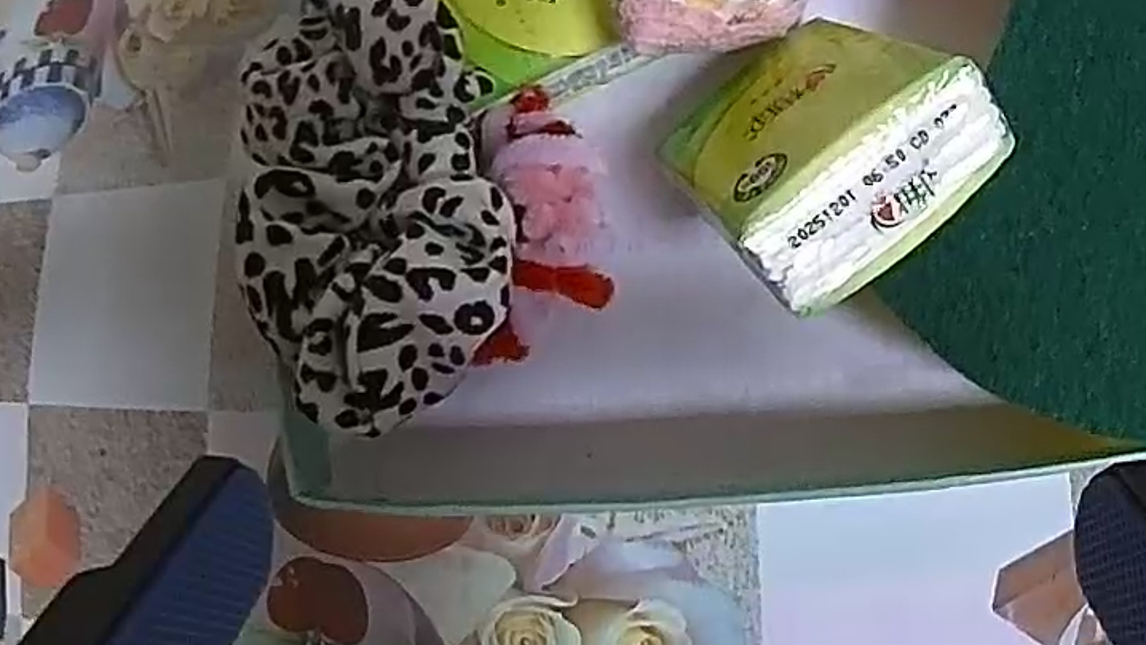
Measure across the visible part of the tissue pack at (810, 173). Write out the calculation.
Real size ≈ 4.6 cm
Edge pixels: (731, 242), (949, 55)
Size in the image = √((949 - 731)² + (242 - 55)²) = 287 px
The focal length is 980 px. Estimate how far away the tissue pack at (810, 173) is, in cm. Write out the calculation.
Distance from the camera = focal length × real size / size in the image = 980 × 4.6 / 287 = 15.7 cm
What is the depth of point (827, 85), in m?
0.168
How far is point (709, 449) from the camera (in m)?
0.199
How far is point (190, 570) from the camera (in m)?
0.085
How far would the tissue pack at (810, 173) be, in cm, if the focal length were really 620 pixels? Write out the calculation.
Distance from the camera = focal length × real size / size in the image = 620 × 4.6 / 287 = 9.9 cm
